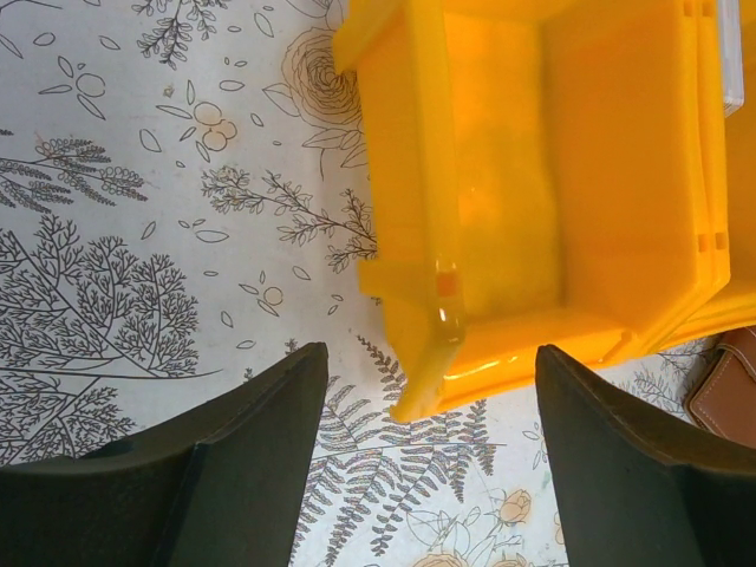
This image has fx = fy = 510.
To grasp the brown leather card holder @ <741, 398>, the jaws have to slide right.
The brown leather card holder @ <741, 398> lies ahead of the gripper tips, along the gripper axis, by 6.4 centimetres.
